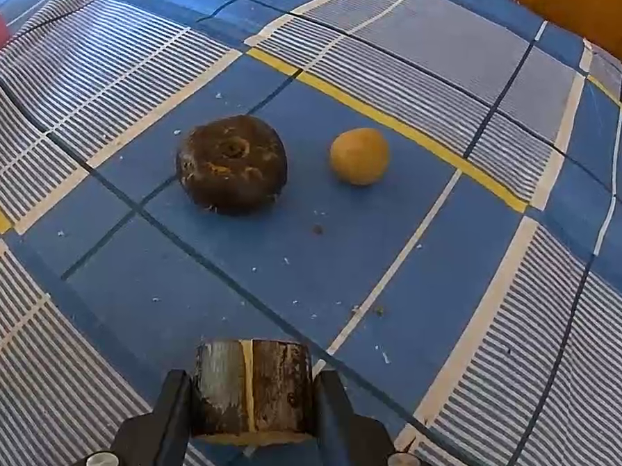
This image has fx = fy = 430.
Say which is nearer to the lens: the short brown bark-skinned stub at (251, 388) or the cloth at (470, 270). The short brown bark-skinned stub is nearer.
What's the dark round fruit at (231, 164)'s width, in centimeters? Looks like 4.2 cm.
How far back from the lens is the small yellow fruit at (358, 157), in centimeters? That's 16.3 cm.
